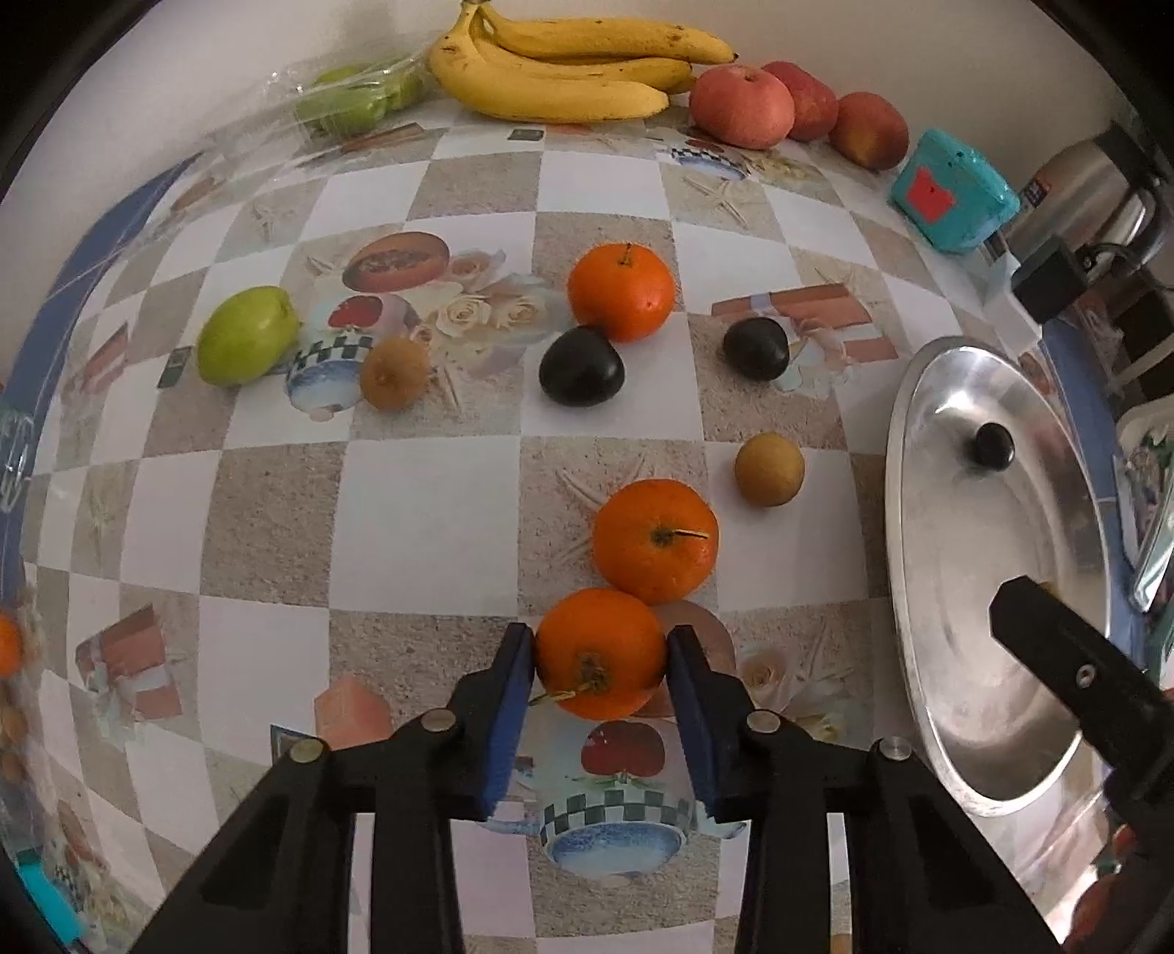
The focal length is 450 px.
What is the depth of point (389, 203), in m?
0.180
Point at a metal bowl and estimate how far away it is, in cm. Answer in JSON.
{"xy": [963, 525], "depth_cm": 16.8}
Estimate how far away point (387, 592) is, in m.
0.138
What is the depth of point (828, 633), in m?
0.148
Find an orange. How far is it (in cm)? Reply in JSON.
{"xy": [654, 538], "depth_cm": 12.2}
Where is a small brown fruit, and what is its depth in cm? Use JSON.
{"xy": [768, 465], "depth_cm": 14.0}
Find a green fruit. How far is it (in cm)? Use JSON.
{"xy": [250, 332], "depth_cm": 12.7}
